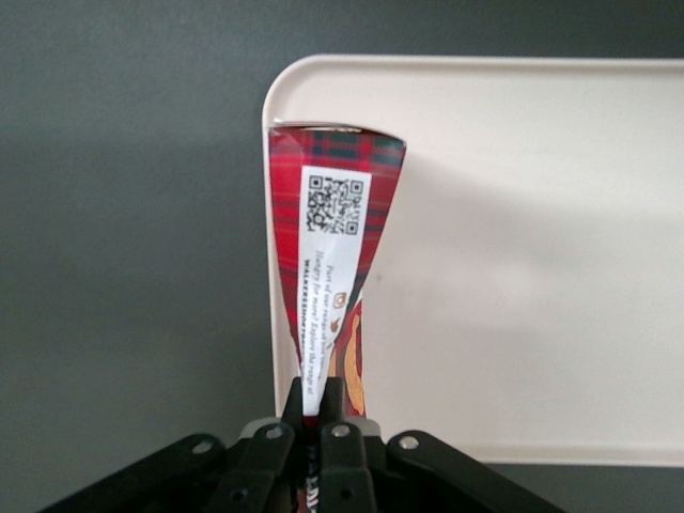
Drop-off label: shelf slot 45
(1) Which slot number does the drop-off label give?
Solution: Slot 45
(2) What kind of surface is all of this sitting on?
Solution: It is sitting on a plain, dark grey surface.
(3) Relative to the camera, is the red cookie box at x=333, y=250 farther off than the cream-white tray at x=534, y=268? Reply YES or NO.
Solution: NO
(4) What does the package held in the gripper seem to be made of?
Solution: It seems to be made of thin printed cardboard.
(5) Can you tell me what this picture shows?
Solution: A black gripper is holding a red tartan package with a QR code on a white panel, over a pale rounded tray.
